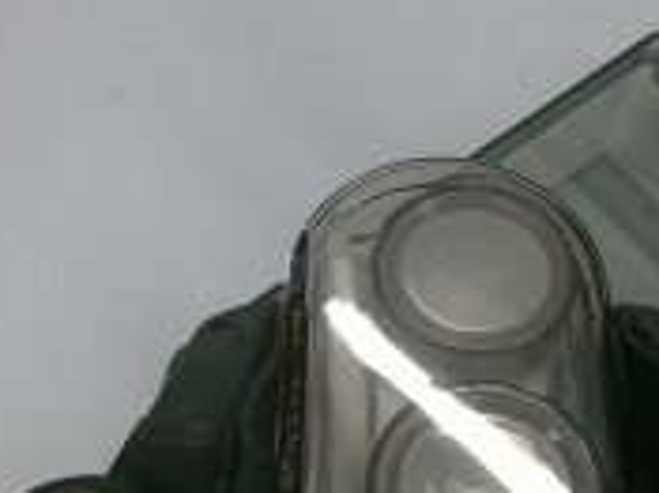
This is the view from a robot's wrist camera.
### Distance, point (385, 333) to point (446, 231)? In centimetres, please.
1.4 centimetres

### Is the distance from the camera to point (167, 144) smaller than the distance from the camera to point (472, 404)? Reply YES or NO.
NO

### distance camera point (385, 333)
In centimetres, please.
8.2 centimetres

### How far from the camera would you say point (178, 438) is? In centimetres, please.
7.0 centimetres

### Which is the closer of the two, point (152, 69) or point (446, 231)?
Point (446, 231)

### What's the camera depth reading for point (506, 408)? In centimetres, please.
7.6 centimetres

